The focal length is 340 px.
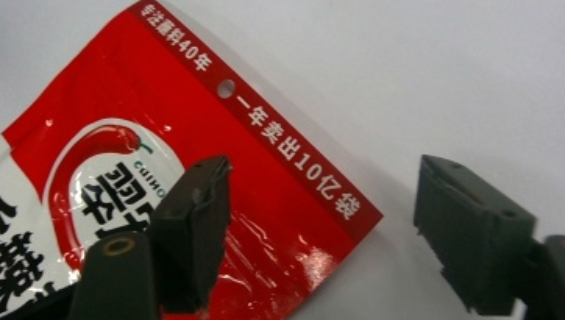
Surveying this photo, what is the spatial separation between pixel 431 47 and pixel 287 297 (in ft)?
0.37

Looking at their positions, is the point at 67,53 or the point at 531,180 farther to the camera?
the point at 67,53

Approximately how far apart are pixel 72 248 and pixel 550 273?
0.16 meters

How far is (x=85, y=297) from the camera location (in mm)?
54

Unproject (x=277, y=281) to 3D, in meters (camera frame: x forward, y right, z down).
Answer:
(0.119, -0.002, 0.043)

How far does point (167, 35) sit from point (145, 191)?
71mm

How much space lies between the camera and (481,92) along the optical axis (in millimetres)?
127

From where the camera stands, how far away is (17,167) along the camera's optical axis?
162 mm

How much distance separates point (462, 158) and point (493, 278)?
0.07 m

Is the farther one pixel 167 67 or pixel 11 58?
pixel 11 58

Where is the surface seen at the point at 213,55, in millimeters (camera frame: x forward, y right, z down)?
(146, -29, -45)

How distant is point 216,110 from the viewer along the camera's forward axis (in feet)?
0.46

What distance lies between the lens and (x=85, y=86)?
16.4 cm

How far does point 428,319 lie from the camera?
0.369 feet

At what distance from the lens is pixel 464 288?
0.240ft

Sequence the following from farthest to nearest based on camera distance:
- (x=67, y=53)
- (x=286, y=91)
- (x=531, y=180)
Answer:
(x=67, y=53) → (x=286, y=91) → (x=531, y=180)

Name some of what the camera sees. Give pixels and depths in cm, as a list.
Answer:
- pouch (120, 167): 14.8 cm

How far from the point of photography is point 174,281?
71 mm
